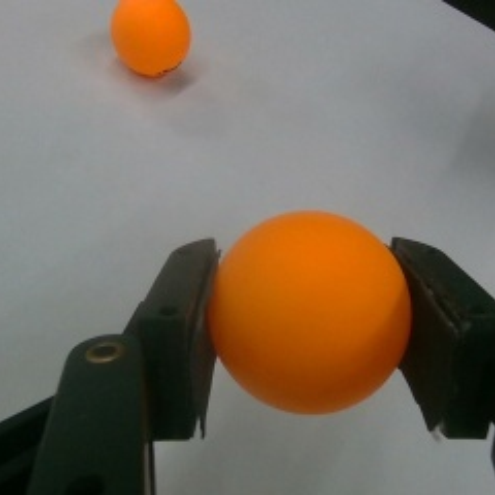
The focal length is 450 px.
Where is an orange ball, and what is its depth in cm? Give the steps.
Location: (149, 21)
Endpoints: (112, 38), (190, 38)
Apparent size = 190 − 112 = 78 px
Real size ≈ 3.8 cm
Depth = focal length × real size / apparent size = 450 × 3.8 / 78 = 21.9 cm
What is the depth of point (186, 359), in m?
0.07
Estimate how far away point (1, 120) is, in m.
0.20
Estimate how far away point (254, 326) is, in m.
0.07
